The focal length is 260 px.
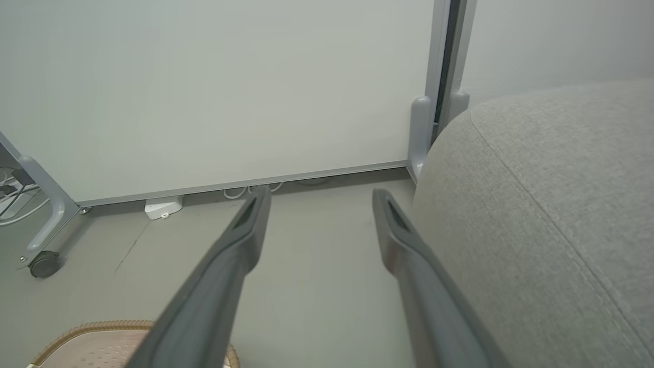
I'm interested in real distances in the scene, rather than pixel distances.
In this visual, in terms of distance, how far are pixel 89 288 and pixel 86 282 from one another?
2.5 cm

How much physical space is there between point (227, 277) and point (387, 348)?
438 millimetres

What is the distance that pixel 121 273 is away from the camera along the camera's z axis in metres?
0.583

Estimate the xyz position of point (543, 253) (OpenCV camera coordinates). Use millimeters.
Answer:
(138, 44, 162)

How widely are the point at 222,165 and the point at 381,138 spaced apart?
39.2 centimetres

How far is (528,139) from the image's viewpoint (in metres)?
0.221

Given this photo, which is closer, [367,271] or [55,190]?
[367,271]

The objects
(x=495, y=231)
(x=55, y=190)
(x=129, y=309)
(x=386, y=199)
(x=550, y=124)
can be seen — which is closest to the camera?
(x=386, y=199)

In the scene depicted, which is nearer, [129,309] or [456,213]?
[456,213]

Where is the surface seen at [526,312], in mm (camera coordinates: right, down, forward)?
(127, 82, 160)

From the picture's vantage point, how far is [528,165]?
0.203m

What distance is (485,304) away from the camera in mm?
198

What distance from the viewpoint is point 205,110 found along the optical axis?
0.540 m

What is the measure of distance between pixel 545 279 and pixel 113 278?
772mm

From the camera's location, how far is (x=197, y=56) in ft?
1.547

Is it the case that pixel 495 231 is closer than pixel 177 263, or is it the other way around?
pixel 495 231

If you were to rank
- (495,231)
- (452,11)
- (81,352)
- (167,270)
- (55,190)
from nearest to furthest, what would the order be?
(495,231), (81,352), (452,11), (167,270), (55,190)

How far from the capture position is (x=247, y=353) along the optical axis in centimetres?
43.0

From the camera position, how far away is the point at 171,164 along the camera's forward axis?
624 mm

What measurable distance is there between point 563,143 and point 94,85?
73.7cm

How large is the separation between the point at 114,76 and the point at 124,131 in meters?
0.124

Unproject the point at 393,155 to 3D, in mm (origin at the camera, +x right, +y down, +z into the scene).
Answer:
(165, -70, 642)

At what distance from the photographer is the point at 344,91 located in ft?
1.738
